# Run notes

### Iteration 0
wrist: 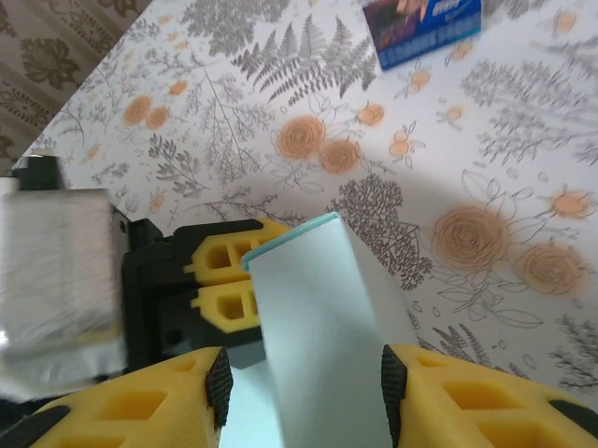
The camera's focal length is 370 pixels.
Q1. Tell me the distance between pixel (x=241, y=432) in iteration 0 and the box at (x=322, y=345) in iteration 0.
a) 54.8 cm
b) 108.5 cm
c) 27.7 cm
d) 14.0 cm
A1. d

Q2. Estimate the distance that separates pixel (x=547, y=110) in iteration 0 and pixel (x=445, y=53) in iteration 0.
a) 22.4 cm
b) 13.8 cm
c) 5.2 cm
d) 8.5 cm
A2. d


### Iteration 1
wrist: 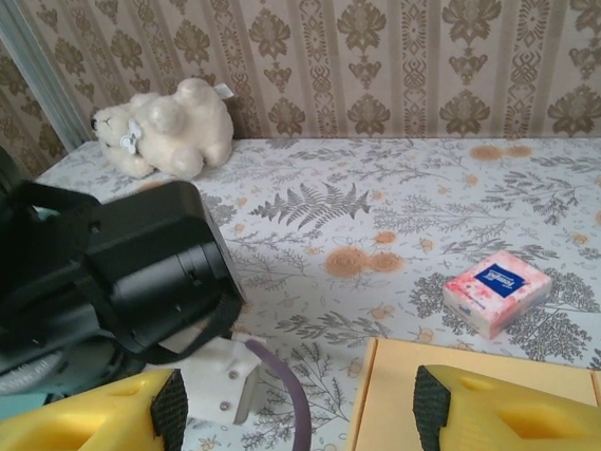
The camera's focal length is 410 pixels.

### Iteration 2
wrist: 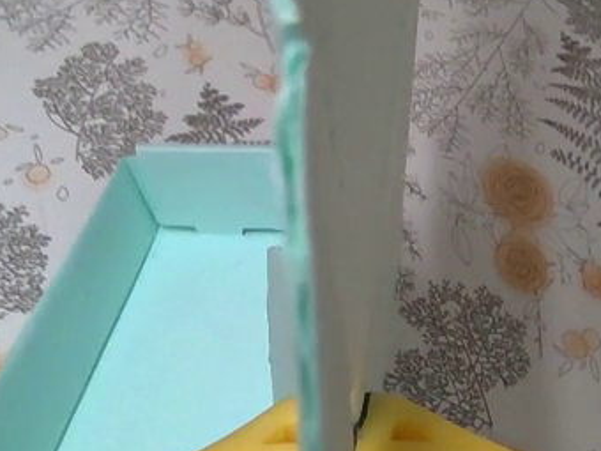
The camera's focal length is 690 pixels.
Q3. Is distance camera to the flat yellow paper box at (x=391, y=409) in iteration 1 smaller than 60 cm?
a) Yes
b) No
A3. a

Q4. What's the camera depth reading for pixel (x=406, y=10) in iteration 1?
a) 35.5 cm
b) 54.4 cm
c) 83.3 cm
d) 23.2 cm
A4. b


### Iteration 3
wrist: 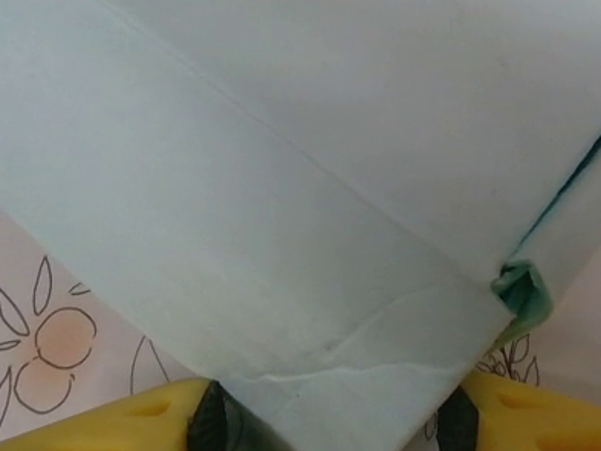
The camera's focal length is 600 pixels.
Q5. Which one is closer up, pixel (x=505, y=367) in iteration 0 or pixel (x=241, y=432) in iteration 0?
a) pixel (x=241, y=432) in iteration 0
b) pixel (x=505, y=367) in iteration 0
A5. b

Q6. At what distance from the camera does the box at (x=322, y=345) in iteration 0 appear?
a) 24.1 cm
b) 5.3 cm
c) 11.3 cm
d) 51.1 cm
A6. c

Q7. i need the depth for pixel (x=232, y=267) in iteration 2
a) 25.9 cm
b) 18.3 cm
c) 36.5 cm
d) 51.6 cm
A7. a

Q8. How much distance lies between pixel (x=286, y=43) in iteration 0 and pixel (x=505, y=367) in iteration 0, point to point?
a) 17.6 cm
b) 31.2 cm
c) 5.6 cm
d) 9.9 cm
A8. b

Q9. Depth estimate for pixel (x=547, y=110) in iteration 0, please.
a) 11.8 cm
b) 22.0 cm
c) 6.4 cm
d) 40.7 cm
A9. b

